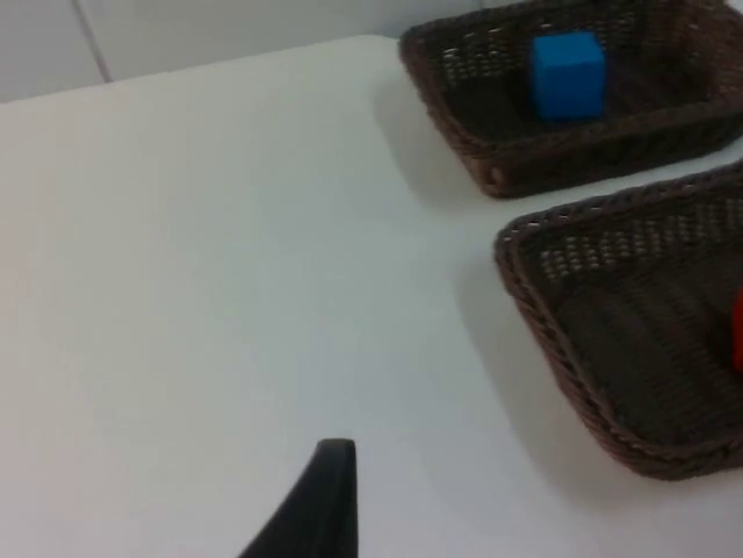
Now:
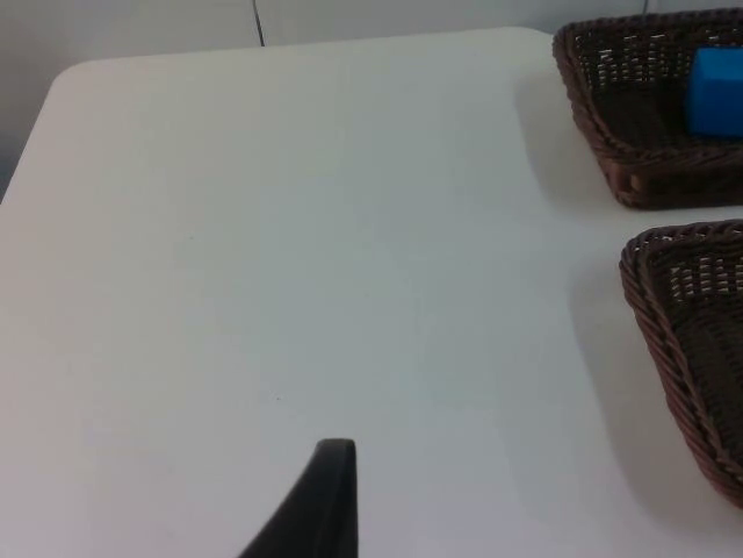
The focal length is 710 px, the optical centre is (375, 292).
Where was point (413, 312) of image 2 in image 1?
[303, 334]
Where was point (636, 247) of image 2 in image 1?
[506, 237]
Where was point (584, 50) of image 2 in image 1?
[429, 52]
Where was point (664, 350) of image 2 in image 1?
[545, 333]
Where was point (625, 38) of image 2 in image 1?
[465, 36]
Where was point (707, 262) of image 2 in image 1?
[573, 241]
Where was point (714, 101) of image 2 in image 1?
[557, 86]
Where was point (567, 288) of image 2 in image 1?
[449, 286]
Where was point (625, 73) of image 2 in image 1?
[472, 70]
